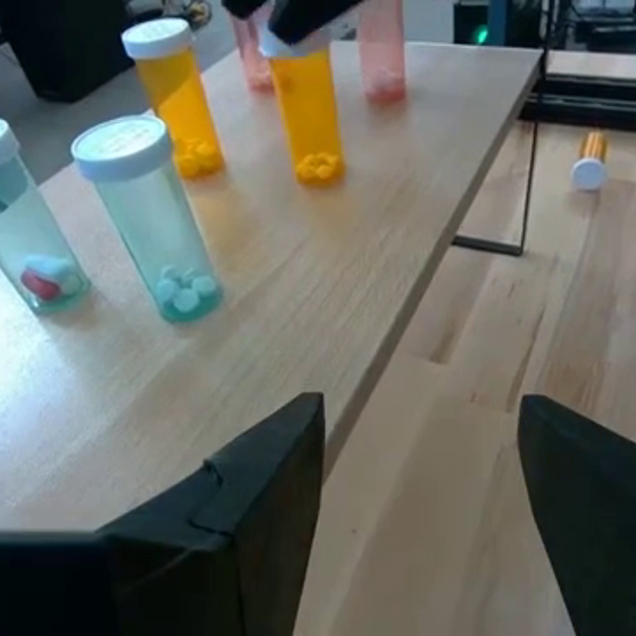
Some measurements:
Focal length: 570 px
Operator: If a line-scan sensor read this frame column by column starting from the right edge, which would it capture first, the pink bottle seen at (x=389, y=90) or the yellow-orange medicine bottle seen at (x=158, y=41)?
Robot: The pink bottle.
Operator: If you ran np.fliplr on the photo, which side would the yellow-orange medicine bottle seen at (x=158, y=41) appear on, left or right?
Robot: Right.
